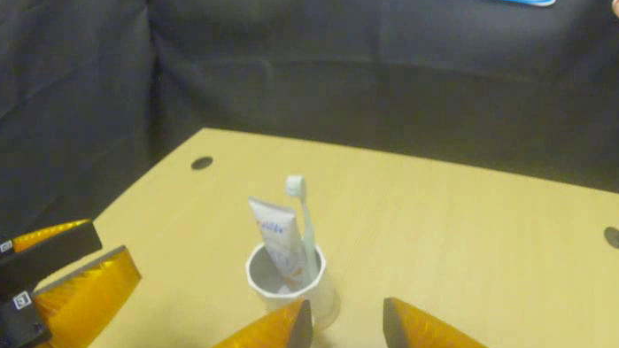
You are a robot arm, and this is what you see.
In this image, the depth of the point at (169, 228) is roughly 45.9cm.
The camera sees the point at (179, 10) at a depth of 61.8cm.
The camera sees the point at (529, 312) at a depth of 23.5cm.
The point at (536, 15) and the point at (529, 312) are 52.4cm apart.
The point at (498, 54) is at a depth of 37.6cm.
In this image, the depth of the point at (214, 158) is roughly 62.8cm.
